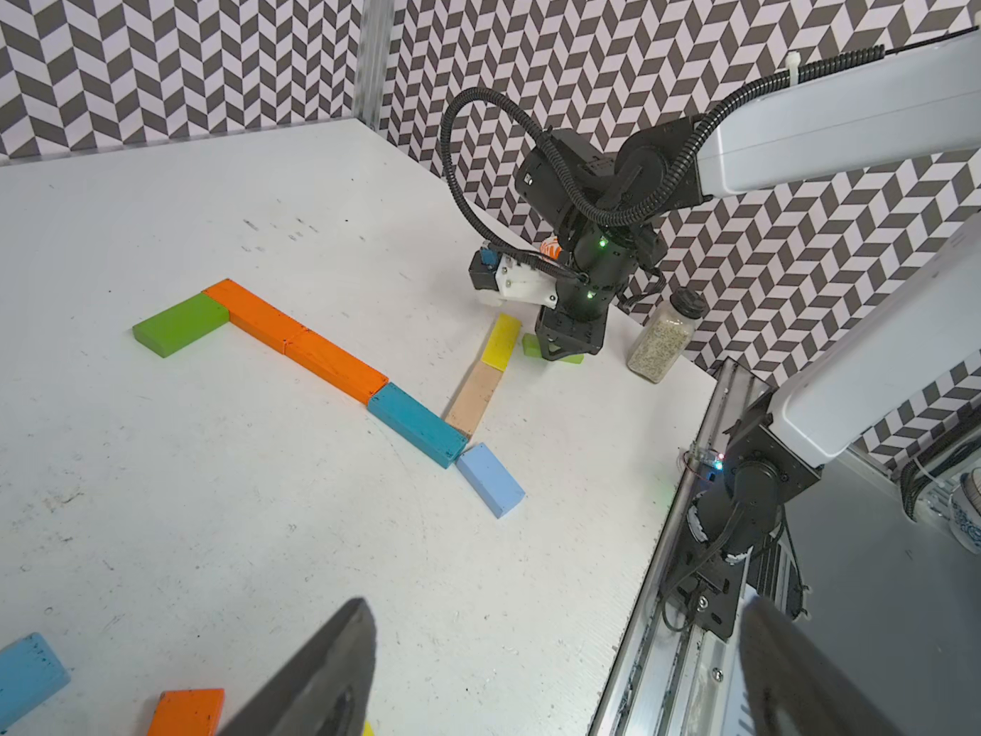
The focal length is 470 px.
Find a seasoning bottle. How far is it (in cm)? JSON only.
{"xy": [664, 339], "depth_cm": 57.5}
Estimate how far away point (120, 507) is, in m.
0.308
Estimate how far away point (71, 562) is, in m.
0.282
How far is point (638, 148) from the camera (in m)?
0.349
